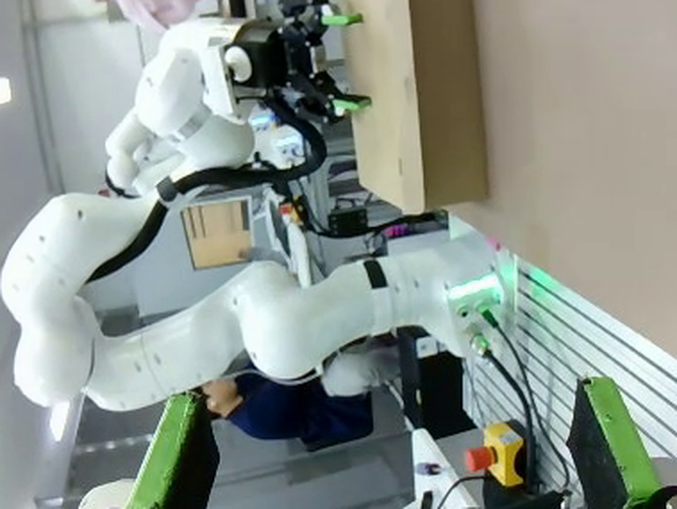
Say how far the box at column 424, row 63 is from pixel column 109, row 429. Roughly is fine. That's roughly 390 centimetres.
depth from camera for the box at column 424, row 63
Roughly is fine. 59 centimetres, roughly.
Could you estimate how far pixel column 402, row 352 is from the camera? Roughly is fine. I'd say 255 centimetres.
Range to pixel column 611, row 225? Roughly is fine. Around 44 centimetres.
